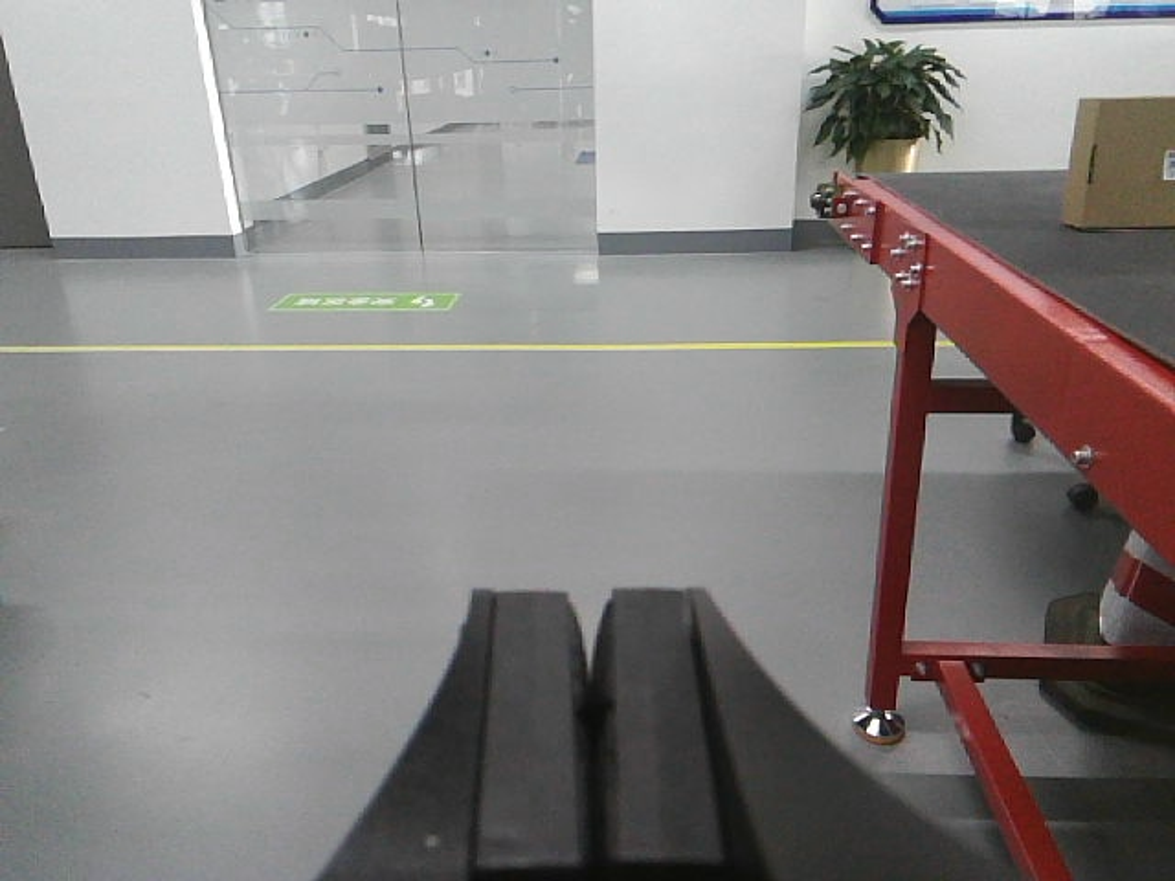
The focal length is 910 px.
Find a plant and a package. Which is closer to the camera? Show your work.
Plant: at (887, 92), depth ~ 385.5 cm
Package: at (1120, 188), depth ~ 110.3 cm
Depths: 110.3 < 385.5
Answer: package
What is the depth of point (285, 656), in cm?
158.3
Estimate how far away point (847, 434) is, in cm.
236.0
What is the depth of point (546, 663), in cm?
10.1
